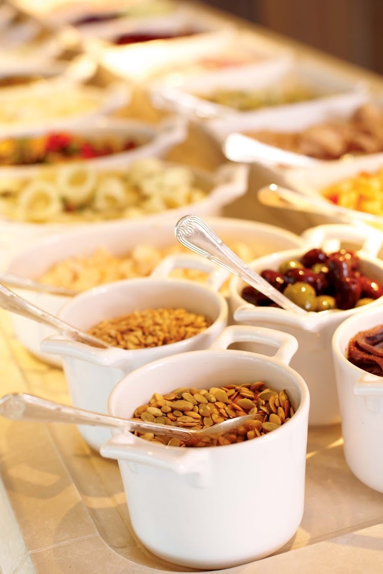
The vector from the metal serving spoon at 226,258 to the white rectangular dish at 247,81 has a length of thirty-one inches.
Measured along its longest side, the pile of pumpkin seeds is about three inches.
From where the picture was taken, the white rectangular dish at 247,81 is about fifty-six inches away.
